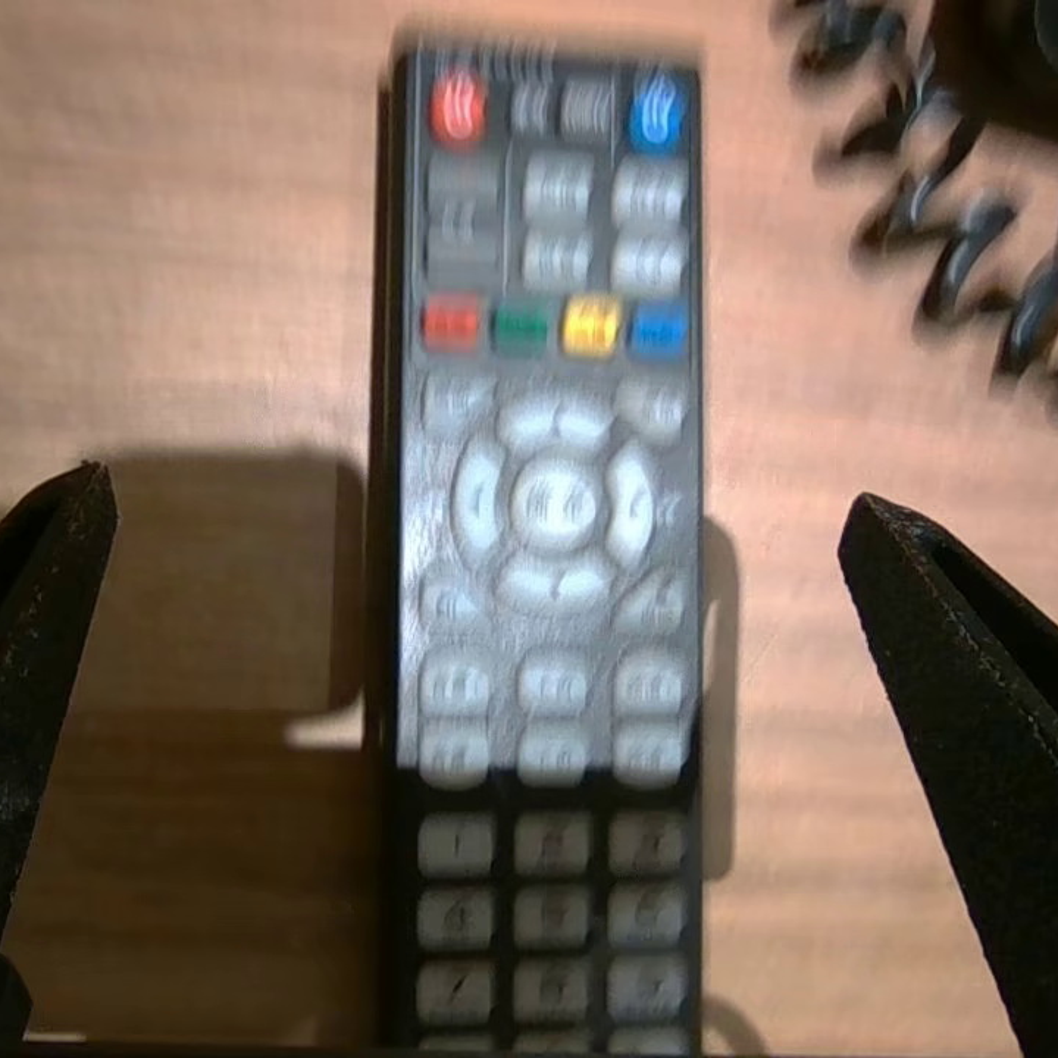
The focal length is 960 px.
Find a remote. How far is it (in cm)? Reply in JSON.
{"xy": [540, 384], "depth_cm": 14.1}
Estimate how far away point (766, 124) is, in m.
0.17
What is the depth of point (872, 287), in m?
0.17
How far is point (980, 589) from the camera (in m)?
0.10
